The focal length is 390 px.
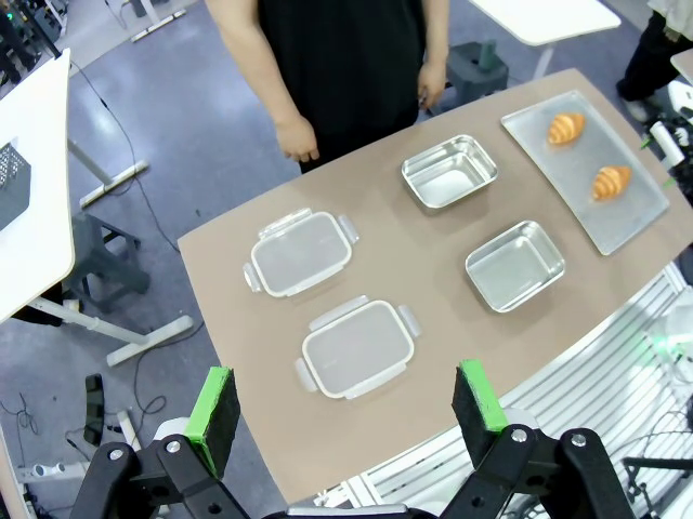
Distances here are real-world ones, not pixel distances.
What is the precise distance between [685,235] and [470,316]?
0.656 m

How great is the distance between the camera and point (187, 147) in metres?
2.055

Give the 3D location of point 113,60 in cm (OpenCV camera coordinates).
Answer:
(-189.2, -166.9, 248.1)

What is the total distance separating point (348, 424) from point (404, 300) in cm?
25.5

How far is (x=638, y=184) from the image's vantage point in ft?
2.580

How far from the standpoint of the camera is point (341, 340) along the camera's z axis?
721 millimetres

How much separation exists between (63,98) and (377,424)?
4.840 feet

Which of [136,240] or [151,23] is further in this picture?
[151,23]

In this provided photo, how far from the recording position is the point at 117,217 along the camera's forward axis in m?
1.939

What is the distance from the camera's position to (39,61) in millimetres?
2673

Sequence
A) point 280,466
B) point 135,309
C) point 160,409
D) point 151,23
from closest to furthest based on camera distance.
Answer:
point 280,466
point 160,409
point 135,309
point 151,23

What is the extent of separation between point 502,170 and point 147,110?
2292 mm

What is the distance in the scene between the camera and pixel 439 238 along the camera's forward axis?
777mm

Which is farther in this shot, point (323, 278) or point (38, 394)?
point (38, 394)

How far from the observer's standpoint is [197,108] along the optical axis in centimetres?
215.6

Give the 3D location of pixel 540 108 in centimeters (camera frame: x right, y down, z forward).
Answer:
(50.5, -40.7, 87.8)

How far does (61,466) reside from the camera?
2.884ft

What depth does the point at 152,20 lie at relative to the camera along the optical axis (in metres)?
2.518

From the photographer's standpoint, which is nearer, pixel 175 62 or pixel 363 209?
pixel 363 209

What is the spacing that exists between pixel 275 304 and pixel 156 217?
1.486 m

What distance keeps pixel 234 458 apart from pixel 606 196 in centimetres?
160.1

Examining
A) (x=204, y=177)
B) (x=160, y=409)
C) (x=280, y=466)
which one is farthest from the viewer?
(x=204, y=177)

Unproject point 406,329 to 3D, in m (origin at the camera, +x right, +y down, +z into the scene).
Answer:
(0.112, 0.119, 0.720)
